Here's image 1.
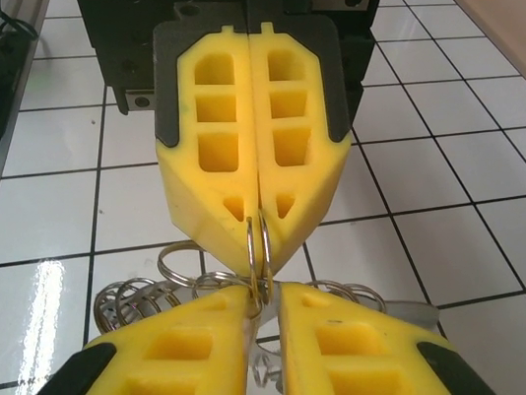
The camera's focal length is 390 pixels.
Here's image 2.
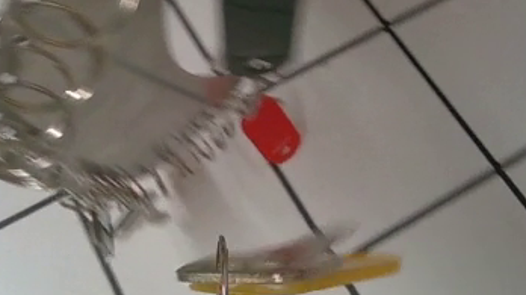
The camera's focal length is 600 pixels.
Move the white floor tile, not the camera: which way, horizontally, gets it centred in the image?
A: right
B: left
B: left

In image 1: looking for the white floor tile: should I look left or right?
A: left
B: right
A: left

